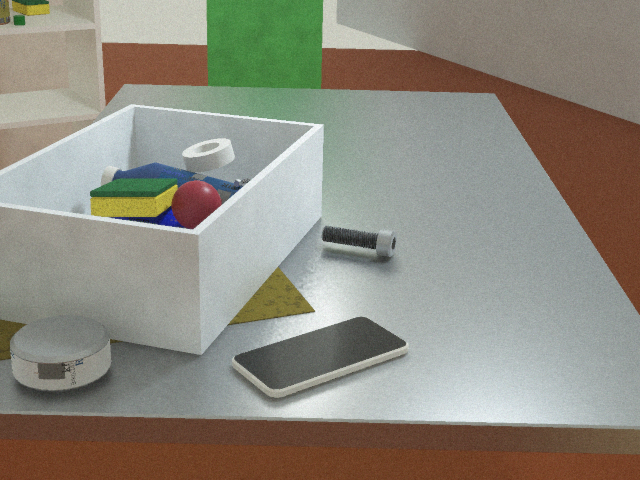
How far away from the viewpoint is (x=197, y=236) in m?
0.851

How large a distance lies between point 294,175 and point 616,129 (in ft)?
10.402

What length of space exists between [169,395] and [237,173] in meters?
0.459

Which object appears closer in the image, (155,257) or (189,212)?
(155,257)

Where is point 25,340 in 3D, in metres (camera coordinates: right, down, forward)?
(-0.255, 0.087, 0.841)

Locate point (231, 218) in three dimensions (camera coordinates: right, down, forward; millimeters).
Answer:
(-84, -20, 924)

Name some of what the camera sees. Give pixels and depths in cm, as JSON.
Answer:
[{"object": "phone", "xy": [318, 356], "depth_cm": 88.5}, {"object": "can", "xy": [60, 353], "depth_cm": 82.2}]

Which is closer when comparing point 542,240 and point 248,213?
point 248,213

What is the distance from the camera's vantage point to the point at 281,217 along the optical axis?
1074mm

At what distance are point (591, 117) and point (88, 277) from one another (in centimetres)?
357.8

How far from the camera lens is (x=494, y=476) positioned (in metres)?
1.782

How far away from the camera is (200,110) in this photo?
5.575 ft

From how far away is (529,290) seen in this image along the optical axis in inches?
41.17

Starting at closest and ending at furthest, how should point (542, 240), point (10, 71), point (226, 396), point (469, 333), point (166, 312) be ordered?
point (226, 396) < point (166, 312) < point (469, 333) < point (542, 240) < point (10, 71)

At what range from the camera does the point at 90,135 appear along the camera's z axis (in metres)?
1.147

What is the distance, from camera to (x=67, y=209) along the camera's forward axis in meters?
1.119

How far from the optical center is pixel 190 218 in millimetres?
982

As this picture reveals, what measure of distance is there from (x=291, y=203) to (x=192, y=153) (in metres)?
0.131
